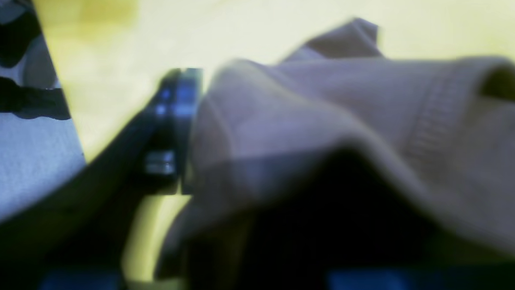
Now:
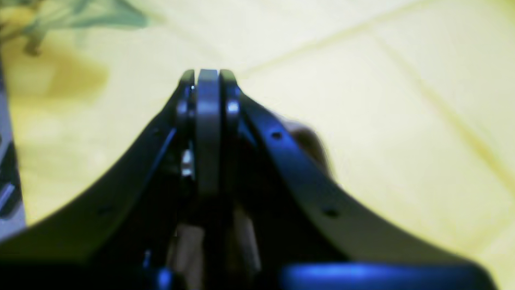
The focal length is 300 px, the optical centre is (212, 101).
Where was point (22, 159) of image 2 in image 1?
[69, 98]
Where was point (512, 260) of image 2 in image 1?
out of view
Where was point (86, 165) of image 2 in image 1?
[132, 95]
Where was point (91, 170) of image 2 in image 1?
[138, 99]
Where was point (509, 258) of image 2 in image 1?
out of view
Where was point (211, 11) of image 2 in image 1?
out of view
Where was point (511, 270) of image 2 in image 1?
out of view
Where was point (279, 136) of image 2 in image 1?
on the gripper
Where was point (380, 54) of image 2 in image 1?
out of view
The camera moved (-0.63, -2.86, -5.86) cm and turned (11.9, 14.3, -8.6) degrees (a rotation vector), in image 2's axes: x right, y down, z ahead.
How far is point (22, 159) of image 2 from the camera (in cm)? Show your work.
Same point in image 1: (69, 98)
Lens distortion: small
Corrected for the turn = (69, 98) rotated by (-11.9, -14.3, 8.6) degrees = (-43, 134)
Disparity in x = -43 − 22 = -65 px
Pixels from centre = -43 − 212 = -255 px
Depth = (focal length × move right − pixels from centre × move ahead) / disparity = (300 × (-0.63) − (-255) × (-5.86)) / (-65) = (-189 − 1494.3) / (-65) = -1683.3 / (-65) = 25.9 cm
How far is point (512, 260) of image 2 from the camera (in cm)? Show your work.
Same point in image 1: out of view, so can't triangulate
Estimated depth ≈ 23.8 cm
